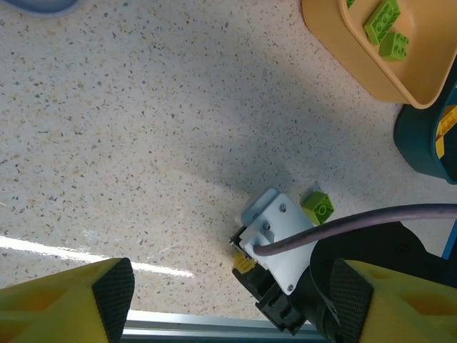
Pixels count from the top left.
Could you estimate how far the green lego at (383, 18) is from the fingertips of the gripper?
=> 413 mm
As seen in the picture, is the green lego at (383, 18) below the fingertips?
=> no
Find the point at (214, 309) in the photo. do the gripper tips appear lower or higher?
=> higher
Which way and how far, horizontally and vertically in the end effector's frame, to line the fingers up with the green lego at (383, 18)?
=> 197 mm to the right, 88 mm up
